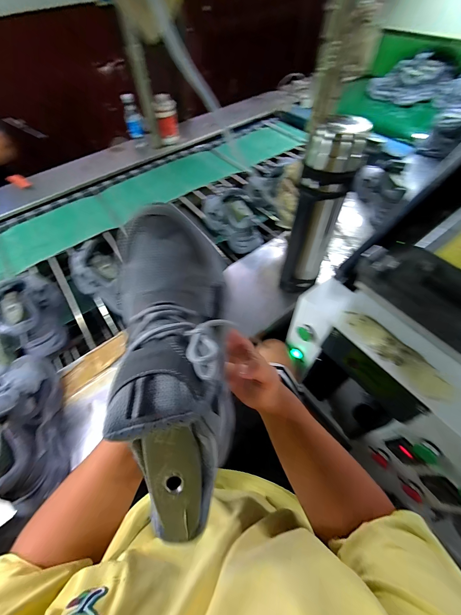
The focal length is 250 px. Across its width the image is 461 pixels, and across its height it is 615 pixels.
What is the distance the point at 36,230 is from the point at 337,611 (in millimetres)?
1286

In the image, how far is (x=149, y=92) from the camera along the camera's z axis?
3.502ft

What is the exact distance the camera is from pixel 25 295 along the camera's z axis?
66.9 cm

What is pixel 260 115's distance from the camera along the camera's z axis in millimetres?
1468

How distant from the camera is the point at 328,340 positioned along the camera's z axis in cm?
55.0

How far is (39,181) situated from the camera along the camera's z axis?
1112 millimetres

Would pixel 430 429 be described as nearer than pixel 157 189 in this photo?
Yes

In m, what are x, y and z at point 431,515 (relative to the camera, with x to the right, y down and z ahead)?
(0.494, 0.510, 0.614)

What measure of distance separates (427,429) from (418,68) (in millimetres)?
1919

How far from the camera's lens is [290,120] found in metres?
1.44

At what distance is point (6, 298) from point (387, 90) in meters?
2.07

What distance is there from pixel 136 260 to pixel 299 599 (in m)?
0.30

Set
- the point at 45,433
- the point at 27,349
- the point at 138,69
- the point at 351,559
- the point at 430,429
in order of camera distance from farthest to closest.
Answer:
the point at 138,69 > the point at 27,349 > the point at 45,433 > the point at 430,429 > the point at 351,559

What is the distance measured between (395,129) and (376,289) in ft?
5.20

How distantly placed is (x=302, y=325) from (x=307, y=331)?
0.02 m

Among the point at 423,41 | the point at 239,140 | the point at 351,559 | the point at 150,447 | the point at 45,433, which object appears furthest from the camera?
the point at 423,41

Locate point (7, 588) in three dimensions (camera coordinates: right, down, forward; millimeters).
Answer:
(-210, 264, 235)

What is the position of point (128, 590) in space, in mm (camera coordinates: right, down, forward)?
(-84, 233, 206)

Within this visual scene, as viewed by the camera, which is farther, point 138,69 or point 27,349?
point 138,69

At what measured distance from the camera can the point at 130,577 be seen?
0.720ft

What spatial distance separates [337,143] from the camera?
44.5cm

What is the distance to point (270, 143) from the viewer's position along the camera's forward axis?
4.311ft

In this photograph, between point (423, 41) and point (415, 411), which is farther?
point (423, 41)
